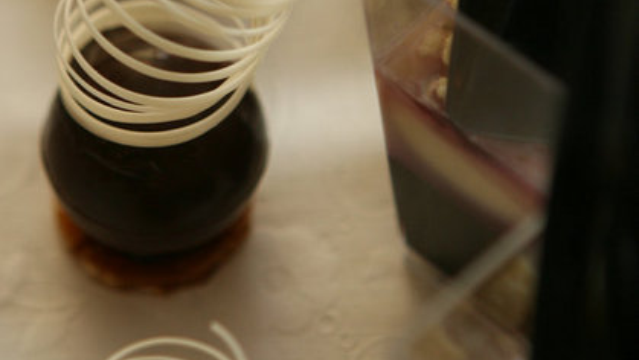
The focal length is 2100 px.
From the lens, the square plastic cup at 435,60 is about 350 millimetres away.
Between the caramel base at 153,269 and the dessert on tablecloth at 170,66, the distance is 47 millimetres.
